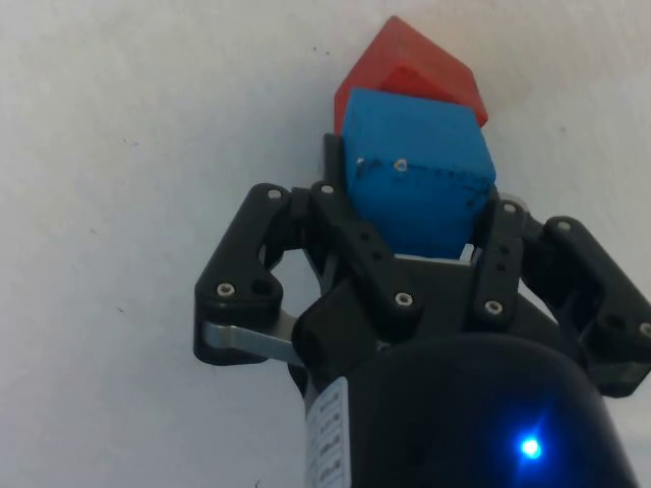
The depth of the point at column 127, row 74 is 0.31 meters.
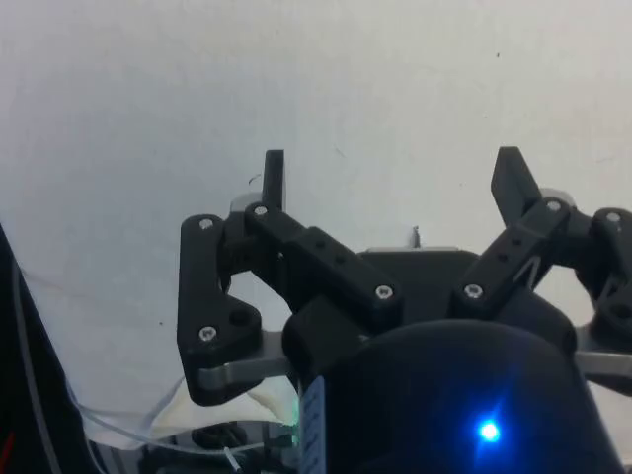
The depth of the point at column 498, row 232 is 0.56 meters.
